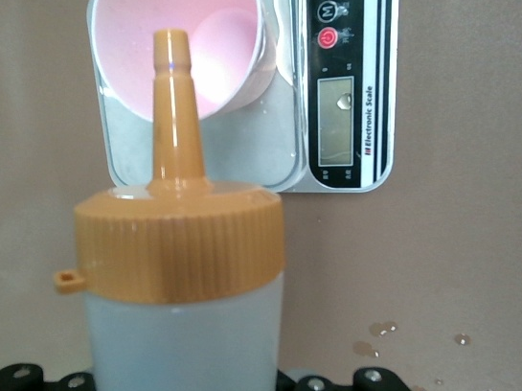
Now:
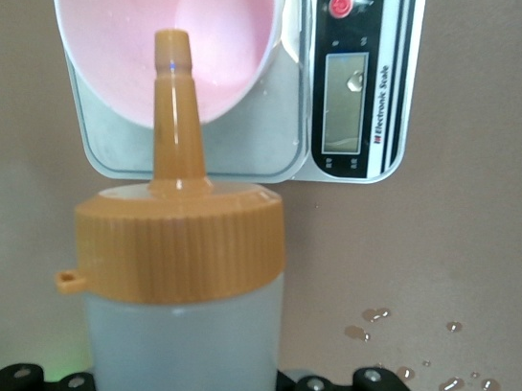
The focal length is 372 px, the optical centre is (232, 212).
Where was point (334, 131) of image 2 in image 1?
[329, 146]
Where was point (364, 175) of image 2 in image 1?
[358, 185]
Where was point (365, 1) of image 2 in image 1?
[347, 34]
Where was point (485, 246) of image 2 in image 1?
[482, 254]
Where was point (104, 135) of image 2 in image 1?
[127, 156]
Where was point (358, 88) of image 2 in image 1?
[347, 107]
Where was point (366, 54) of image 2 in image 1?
[351, 77]
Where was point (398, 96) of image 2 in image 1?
[383, 112]
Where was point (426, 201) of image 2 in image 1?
[421, 211]
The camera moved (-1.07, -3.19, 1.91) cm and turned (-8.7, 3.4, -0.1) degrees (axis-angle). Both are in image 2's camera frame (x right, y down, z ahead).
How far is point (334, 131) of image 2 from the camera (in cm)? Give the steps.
Same point in image 1: (329, 146)
Lens distortion: small
Corrected for the turn = (329, 146) rotated by (8.7, -3.4, 0.1) degrees = (309, 87)
Disparity in y = 87 - 131 = -44 px
Pixels from centre = 87 - 212 = -125 px
Depth = (focal length * move down - pixels from centre * move ahead) / disparity = (372 * (-3.19) - (-125) * 1.91) / (-44) = (-1186.68 - (-238.75)) / (-44) = -947.93 / (-44) = 21.5 cm
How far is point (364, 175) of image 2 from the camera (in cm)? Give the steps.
Same point in image 1: (358, 185)
Lens distortion: small
Corrected for the turn = (358, 185) rotated by (8.7, -3.4, 0.1) degrees = (336, 128)
Disparity in y = 128 - 175 = -47 px
Pixels from centre = 128 - 212 = -84 px
Depth = (focal length * move down - pixels from centre * move ahead) / disparity = (372 * (-3.19) - (-84) * 1.91) / (-47) = (-1186.68 - (-160.44)) / (-47) = -1026.24 / (-47) = 21.8 cm
